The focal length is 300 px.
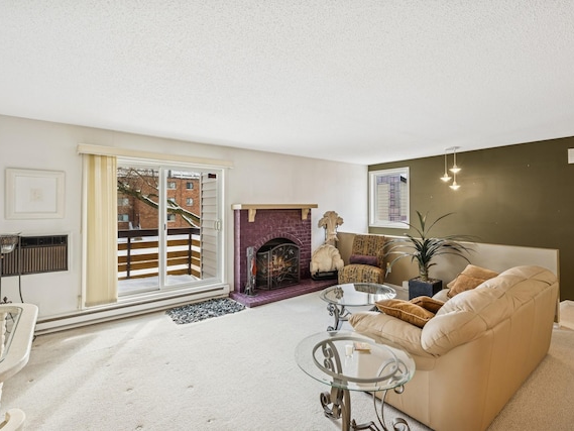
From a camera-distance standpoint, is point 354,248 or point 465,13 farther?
point 354,248

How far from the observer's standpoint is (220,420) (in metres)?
1.94

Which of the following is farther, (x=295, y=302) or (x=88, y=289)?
(x=295, y=302)

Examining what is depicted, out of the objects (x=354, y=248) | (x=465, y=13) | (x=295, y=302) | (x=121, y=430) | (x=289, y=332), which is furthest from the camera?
(x=354, y=248)

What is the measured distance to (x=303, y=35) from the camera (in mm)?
1670

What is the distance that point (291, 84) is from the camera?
7.62 feet

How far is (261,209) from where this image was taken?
4.82 metres

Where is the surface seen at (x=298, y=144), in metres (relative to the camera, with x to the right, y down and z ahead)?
(0.16, -1.07, 4.53)

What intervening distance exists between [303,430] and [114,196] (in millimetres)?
3275

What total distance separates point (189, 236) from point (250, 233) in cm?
96

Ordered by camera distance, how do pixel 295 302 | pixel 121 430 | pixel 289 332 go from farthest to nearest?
1. pixel 295 302
2. pixel 289 332
3. pixel 121 430

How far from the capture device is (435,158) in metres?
5.61

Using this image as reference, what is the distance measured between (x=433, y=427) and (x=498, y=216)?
410cm

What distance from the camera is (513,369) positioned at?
2067mm

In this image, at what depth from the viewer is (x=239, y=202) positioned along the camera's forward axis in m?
4.75

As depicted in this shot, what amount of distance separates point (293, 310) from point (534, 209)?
3842 mm

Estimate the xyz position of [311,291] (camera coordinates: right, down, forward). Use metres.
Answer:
(0.39, 1.23, 4.87)

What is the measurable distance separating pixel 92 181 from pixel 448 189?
557cm

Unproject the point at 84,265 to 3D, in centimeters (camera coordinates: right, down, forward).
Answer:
(-240, 60, 346)

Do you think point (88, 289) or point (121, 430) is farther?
point (88, 289)

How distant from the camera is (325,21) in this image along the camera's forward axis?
60.9 inches

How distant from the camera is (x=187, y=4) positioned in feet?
4.62

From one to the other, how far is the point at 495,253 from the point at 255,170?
11.7 feet
